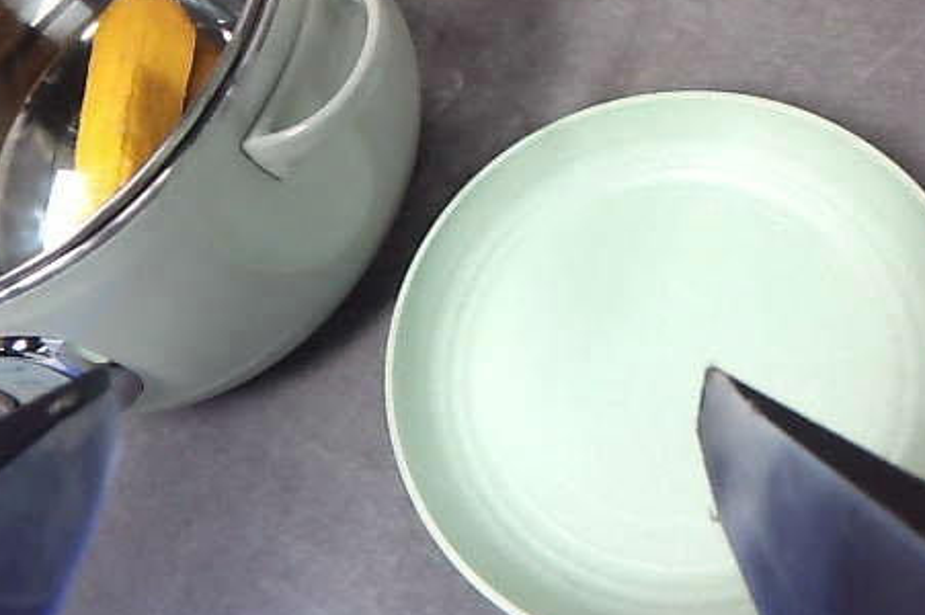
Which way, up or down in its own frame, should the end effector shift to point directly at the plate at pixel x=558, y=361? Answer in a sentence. To aim directly at the plate at pixel x=558, y=361, the end effector must shift, in its own frame, down.
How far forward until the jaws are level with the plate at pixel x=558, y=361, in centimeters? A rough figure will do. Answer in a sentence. Along the tool axis, the plate at pixel x=558, y=361 sits beyond the tool tip by 19 cm.
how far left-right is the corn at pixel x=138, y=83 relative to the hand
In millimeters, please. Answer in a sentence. Measured sideways from the fingers, the position of the corn at pixel x=138, y=83 is 116 mm to the left.
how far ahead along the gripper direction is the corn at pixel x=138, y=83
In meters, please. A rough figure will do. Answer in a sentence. The corn at pixel x=138, y=83 lies ahead of the gripper tips, along the gripper axis, by 0.27 m.
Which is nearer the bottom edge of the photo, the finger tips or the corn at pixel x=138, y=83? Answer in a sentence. The finger tips are nearer the bottom of the photo than the corn at pixel x=138, y=83.
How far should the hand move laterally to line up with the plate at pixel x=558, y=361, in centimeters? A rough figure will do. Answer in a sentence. Laterally, the plate at pixel x=558, y=361 lies away from the gripper tips by 6 cm to the right.
